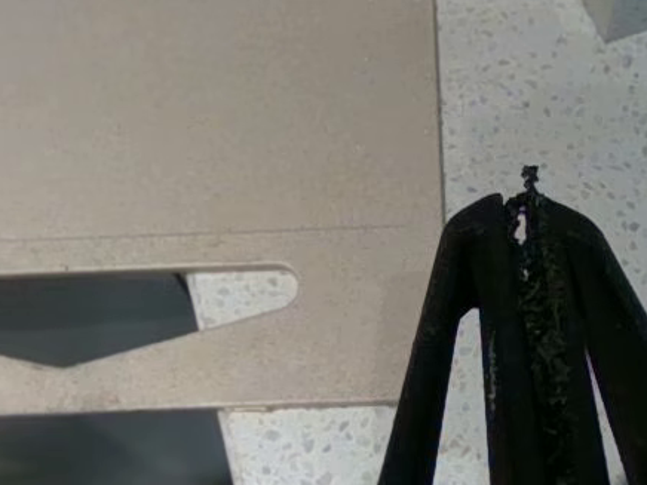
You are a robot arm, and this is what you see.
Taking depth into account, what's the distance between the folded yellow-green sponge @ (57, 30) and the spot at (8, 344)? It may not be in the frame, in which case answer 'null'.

null

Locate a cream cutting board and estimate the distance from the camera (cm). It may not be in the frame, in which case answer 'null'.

(97, 22), 38 centimeters

